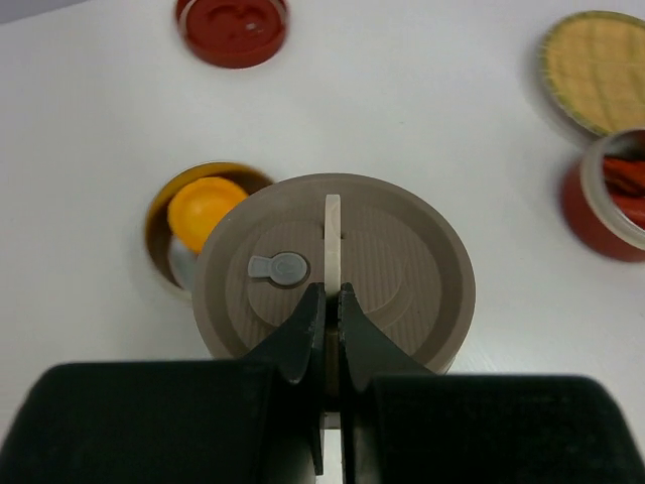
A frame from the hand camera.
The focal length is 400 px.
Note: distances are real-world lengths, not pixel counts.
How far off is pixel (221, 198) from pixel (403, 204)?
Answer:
Roughly 17.7 cm
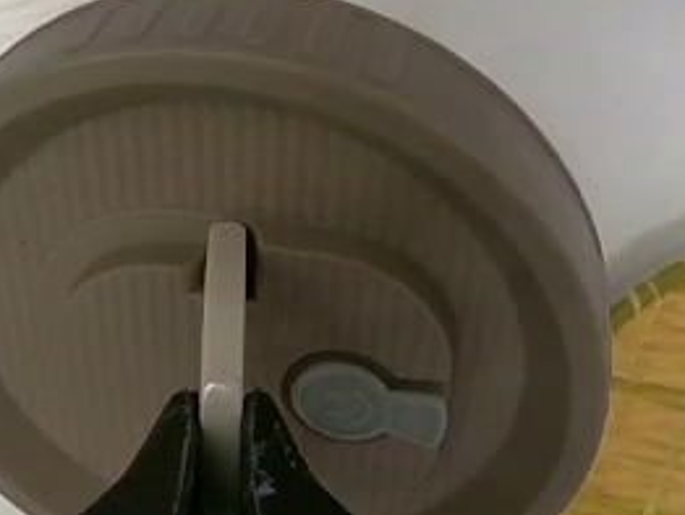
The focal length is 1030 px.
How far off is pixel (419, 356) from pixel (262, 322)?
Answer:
Roughly 2.4 cm
